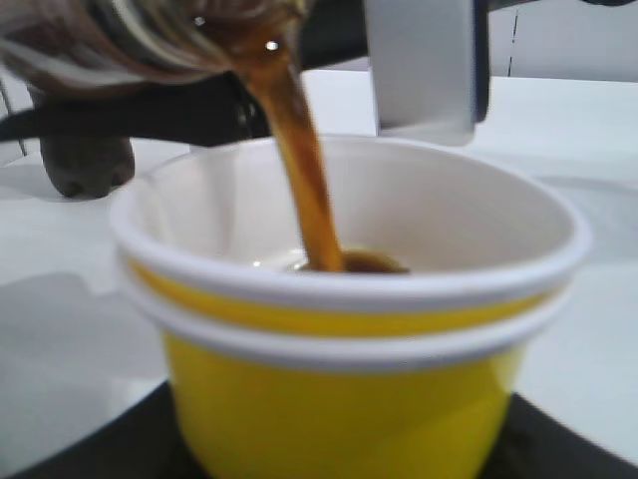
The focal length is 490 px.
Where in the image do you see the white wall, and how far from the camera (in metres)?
[576,42], 0.579 metres

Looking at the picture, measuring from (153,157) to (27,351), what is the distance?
217mm

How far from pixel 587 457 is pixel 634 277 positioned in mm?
215

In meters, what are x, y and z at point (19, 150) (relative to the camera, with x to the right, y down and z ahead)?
(-0.246, -0.060, 0.407)

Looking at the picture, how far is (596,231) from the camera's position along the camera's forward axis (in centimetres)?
28.4

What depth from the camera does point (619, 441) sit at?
16.8 cm

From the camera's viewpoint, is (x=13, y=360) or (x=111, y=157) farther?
(x=111, y=157)

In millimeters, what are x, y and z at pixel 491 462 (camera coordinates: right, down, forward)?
(24, 33, 68)

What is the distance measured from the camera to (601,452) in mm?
68

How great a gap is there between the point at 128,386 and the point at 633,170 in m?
0.350

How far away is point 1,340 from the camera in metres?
0.229

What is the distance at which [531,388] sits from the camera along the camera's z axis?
0.190m

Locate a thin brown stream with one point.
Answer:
(304, 170)

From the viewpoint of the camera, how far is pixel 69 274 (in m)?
0.270

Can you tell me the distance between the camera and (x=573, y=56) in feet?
1.928

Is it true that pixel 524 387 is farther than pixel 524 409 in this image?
Yes

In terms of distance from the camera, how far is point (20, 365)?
0.215m

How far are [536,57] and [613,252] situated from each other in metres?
0.420

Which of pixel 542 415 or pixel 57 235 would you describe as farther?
pixel 57 235
